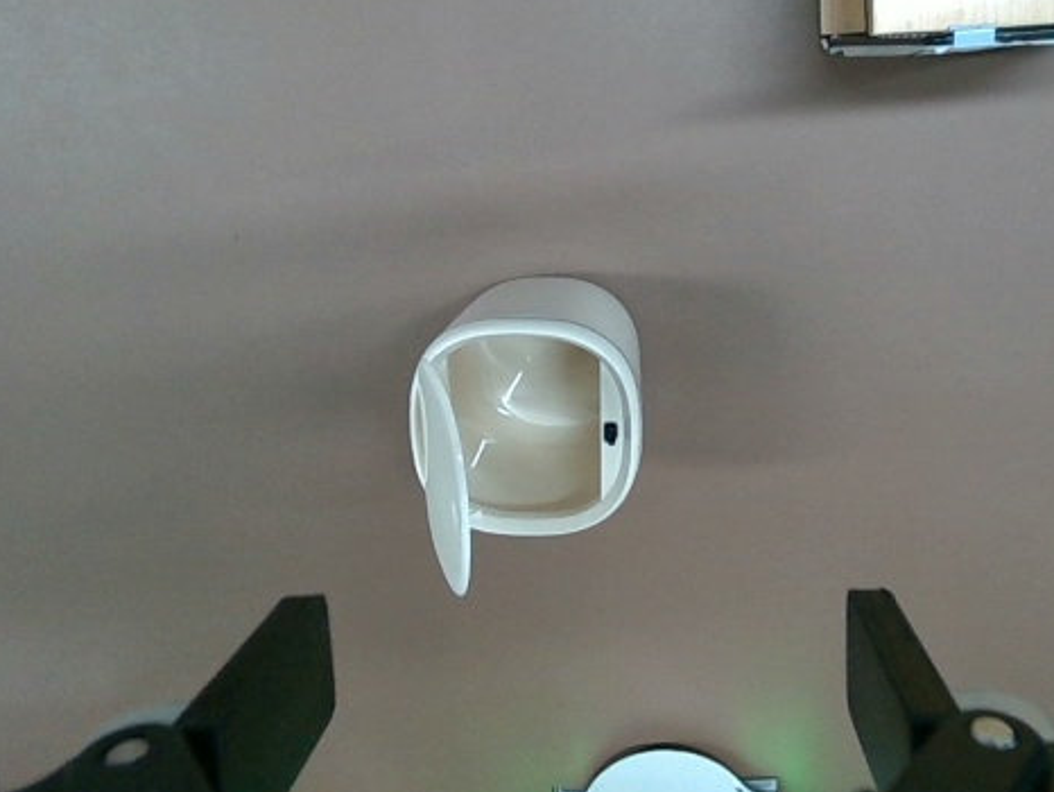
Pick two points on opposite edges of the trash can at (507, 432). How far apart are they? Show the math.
Physical size ~ 13.7 cm
Edge pixels: (415, 454), (640, 401)
Size in the image = sqrt((640 - 415)**2 + (454 - 401)**2) = 231 px
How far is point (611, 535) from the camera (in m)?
0.666
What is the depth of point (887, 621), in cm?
12.3
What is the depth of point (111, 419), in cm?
65.6
